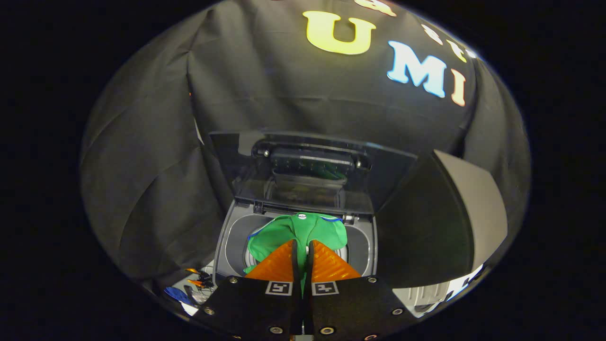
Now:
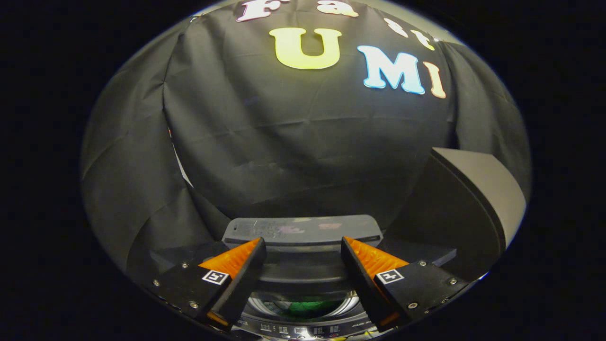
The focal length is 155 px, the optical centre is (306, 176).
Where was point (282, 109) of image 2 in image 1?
[304, 84]
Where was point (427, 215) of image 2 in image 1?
[411, 204]
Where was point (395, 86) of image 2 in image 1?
[417, 84]
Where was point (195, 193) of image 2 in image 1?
[207, 153]
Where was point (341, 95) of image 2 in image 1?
[363, 81]
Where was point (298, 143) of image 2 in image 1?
[314, 117]
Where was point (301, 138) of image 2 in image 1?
[317, 113]
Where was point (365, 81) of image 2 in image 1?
[389, 73]
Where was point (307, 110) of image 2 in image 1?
[328, 88]
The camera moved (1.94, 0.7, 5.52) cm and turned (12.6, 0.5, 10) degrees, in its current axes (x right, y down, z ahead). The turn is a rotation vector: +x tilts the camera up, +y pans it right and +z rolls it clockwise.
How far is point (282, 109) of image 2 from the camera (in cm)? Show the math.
Match in image 1: (304, 84)
Lens distortion: too large to triangulate
Estimated depth ≈ 56.3 cm
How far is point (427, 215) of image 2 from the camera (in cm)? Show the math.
Match in image 1: (411, 204)
Lens distortion: too large to triangulate
Estimated depth ≈ 23.6 cm
